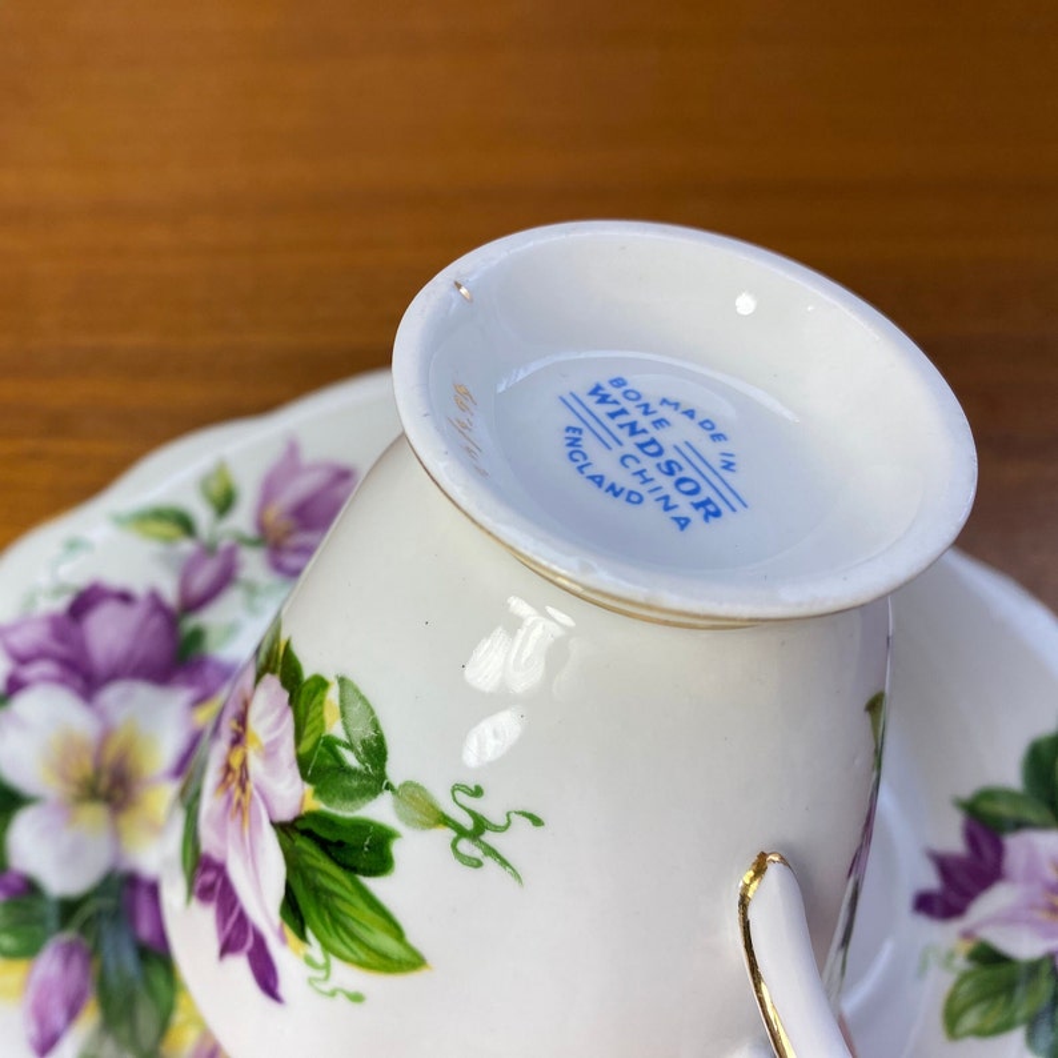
Judging by eye, the teacup at column 577, row 662 is 130 mm from the camera.
Pixel column 541, row 308 lies at roughly 145 mm from the camera.
The range from the camera to pixel column 435, row 772 is 133 mm.
The camera is separated from pixel column 957, row 488 by 131 mm.
The estimated depth of pixel column 558, row 331 from the camera is 146 mm.
